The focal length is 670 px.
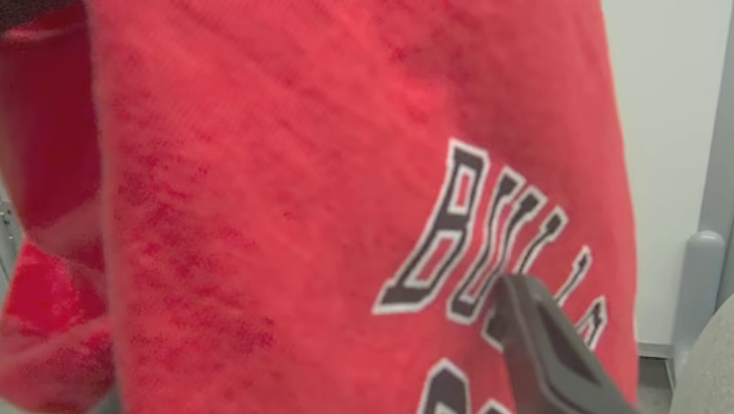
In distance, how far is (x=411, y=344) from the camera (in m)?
0.098

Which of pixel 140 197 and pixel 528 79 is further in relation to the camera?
pixel 528 79

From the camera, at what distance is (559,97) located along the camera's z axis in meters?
0.117

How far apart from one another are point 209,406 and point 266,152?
0.102 feet

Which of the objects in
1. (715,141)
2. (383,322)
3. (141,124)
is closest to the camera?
(141,124)

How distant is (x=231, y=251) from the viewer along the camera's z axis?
7.8 cm

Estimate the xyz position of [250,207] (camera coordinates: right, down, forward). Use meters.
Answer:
(-0.014, 0.000, 0.080)

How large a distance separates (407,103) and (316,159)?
0.019 meters

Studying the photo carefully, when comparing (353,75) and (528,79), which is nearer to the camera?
(353,75)

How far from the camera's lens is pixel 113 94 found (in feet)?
0.238

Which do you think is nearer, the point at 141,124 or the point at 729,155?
the point at 141,124

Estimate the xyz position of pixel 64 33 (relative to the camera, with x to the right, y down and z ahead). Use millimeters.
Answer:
(-37, -21, 81)

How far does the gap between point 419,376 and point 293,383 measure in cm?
2.4

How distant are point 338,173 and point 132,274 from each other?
0.029 m

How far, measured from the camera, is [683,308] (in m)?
0.785

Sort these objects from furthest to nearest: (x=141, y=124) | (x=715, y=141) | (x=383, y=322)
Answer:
(x=715, y=141)
(x=383, y=322)
(x=141, y=124)

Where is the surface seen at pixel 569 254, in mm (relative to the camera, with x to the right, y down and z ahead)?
(38, 9, 128)

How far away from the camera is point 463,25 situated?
104 millimetres

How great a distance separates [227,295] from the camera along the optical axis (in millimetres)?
78

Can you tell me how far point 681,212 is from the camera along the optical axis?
752 millimetres

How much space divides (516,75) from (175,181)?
61mm

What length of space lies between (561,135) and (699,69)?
0.661 metres

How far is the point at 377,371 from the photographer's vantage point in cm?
9.2
